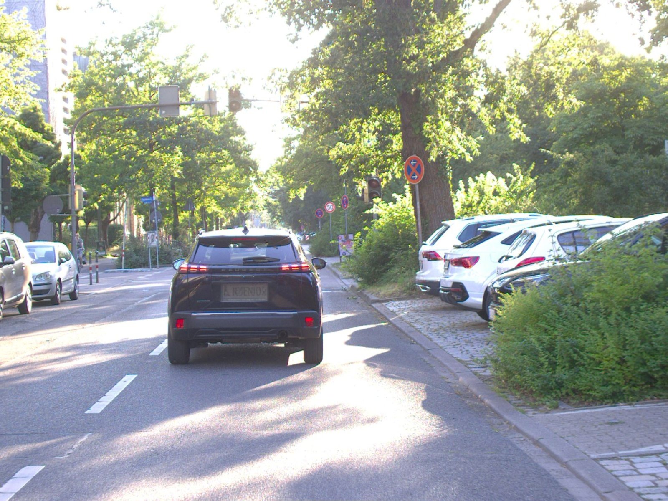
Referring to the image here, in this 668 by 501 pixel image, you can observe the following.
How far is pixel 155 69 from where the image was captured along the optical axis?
72196 millimetres

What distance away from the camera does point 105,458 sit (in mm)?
9729

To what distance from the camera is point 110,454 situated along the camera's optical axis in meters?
9.90

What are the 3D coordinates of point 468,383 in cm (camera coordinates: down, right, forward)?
(137, 139, 1484)

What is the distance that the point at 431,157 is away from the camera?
30.2 metres

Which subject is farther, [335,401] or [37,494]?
[335,401]

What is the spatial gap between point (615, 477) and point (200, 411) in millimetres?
4272

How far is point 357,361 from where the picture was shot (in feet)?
54.6

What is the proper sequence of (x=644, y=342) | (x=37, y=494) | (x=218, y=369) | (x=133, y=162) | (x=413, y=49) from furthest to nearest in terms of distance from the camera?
(x=133, y=162) → (x=413, y=49) → (x=218, y=369) → (x=644, y=342) → (x=37, y=494)

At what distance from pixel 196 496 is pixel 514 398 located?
5700mm

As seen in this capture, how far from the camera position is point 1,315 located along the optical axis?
26109mm

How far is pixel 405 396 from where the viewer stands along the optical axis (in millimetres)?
13369

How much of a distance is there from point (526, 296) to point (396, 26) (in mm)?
13857

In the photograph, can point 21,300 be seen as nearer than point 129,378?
No

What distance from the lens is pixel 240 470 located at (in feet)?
29.9

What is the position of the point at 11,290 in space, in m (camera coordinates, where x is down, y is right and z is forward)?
(0.74, -5.93, 26.16)

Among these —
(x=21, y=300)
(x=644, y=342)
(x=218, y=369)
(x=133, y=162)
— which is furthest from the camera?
(x=133, y=162)

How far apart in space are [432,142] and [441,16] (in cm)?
338

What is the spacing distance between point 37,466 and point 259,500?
2011mm

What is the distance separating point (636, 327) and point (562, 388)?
85cm

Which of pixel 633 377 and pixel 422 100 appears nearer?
pixel 633 377

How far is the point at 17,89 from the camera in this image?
42495mm

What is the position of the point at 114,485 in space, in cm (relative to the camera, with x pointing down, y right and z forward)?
(140, -132, 854)
